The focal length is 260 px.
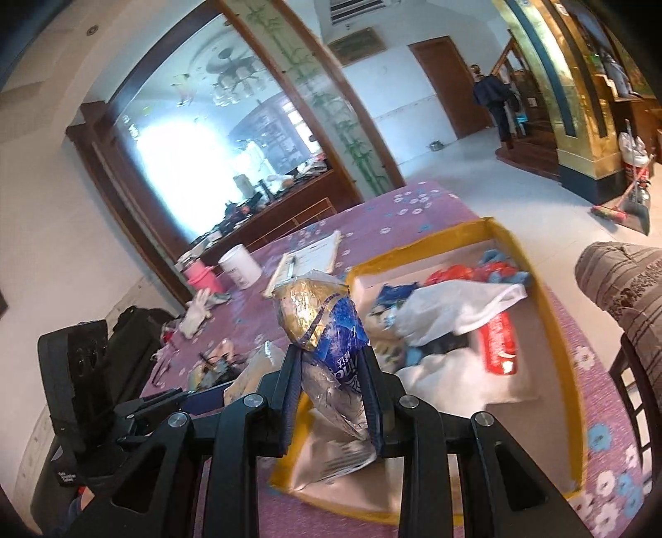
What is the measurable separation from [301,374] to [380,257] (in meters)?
0.276

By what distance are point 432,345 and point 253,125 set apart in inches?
59.53

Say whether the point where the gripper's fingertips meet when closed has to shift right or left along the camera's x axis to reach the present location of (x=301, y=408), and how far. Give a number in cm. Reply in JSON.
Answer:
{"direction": "left", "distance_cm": 2.5}

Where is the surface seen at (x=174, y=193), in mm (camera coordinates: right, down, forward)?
(-1088, -658, 1496)

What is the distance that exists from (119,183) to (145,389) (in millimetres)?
1511

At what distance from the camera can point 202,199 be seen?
4.983 feet

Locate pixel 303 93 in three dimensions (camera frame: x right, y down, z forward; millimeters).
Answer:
(-121, -1023, 1067)

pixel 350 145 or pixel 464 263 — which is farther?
pixel 350 145

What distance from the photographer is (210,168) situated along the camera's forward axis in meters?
1.386

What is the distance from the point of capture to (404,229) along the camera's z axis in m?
0.486

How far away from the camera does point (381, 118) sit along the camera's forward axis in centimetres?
362.0

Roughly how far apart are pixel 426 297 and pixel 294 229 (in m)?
1.203

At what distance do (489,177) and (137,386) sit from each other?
3.419 meters

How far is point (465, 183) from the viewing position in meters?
2.221

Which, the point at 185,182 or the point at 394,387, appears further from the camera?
the point at 185,182

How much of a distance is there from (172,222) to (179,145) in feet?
1.913

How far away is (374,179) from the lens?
1.336 meters

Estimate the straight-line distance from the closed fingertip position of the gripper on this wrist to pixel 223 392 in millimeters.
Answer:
117

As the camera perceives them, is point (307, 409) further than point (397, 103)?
No

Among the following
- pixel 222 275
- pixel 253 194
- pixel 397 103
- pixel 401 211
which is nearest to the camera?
pixel 401 211

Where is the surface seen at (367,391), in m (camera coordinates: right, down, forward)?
(0.015, 0.039, 0.088)

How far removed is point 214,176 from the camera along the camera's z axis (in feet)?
4.653

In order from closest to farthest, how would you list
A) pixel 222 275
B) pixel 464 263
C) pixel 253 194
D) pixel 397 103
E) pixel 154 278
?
pixel 464 263
pixel 222 275
pixel 253 194
pixel 154 278
pixel 397 103

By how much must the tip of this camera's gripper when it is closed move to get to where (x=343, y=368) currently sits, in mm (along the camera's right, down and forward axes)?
(7, 2, -14)

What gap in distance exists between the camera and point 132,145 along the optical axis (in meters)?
1.229

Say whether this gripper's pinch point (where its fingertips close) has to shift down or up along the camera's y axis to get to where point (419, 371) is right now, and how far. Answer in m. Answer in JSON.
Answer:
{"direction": "down", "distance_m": 0.023}

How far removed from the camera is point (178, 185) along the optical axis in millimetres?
1461
